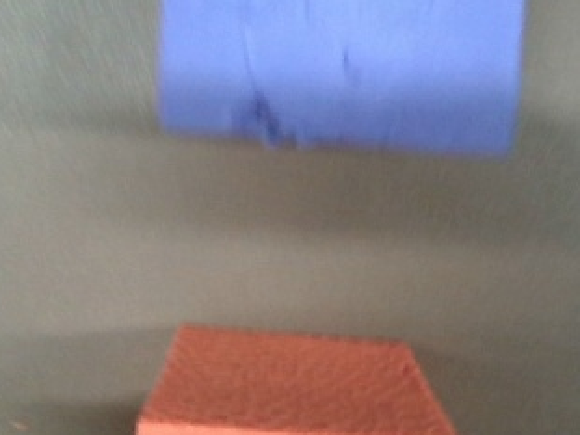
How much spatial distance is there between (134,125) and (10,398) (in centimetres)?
7.6

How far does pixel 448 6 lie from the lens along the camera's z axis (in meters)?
0.12

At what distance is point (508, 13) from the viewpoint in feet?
0.39

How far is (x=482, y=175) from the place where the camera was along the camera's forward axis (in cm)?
18.2

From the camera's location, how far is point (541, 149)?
0.594 feet

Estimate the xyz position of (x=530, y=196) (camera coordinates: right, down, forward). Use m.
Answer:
(0.063, -0.006, 0.183)

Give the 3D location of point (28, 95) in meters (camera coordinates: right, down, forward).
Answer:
(-0.061, -0.028, 0.174)

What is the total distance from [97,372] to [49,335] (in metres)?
0.01

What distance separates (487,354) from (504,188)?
4.5 centimetres

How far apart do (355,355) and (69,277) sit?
0.239 ft

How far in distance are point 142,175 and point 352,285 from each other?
59mm

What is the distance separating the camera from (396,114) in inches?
4.83

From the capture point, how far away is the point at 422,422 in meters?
0.14

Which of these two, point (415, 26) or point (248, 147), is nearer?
point (415, 26)

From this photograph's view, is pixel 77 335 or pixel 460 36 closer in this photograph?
pixel 460 36

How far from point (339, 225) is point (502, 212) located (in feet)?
0.14

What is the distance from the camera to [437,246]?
184 millimetres

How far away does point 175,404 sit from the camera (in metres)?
0.14

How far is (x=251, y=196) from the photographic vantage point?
7.10 inches

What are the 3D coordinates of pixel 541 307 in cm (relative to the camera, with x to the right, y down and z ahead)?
(6.8, 2.4, 18.7)
